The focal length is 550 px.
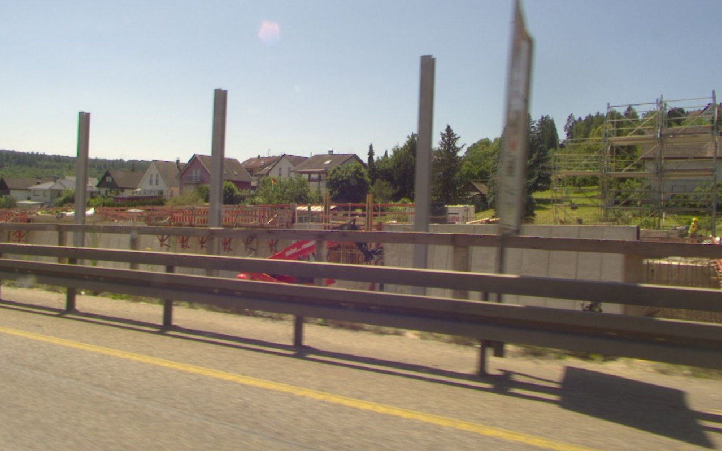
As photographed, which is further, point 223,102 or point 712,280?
point 712,280

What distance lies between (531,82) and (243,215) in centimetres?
3098

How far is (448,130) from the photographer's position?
59.1 m

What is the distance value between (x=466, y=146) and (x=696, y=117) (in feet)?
89.2

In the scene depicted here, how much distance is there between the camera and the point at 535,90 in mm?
5986

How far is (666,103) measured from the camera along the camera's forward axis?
33.8 m

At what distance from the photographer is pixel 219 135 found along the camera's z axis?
12.4 metres

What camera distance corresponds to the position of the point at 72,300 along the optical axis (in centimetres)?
781

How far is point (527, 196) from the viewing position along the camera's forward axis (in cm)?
593

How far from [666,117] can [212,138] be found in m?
32.8

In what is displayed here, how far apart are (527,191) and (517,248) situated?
1.07 meters

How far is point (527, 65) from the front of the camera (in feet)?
19.3

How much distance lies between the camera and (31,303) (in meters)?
8.27

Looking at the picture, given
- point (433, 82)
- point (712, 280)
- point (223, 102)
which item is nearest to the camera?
point (433, 82)

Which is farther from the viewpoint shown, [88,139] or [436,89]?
[88,139]

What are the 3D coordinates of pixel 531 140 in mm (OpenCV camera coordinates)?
(1775, -865, 6014)

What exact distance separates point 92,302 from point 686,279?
98.9 feet

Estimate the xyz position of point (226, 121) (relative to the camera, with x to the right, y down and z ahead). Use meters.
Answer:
(-3.14, -2.35, 12.57)

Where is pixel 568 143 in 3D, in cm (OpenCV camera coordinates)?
(1376, -534, 3860)

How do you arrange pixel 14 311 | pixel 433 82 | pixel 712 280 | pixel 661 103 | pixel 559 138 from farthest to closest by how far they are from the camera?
pixel 559 138 → pixel 661 103 → pixel 712 280 → pixel 433 82 → pixel 14 311

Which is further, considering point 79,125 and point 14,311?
point 79,125

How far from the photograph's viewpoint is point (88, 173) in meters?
14.8

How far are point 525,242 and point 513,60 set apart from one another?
244 centimetres
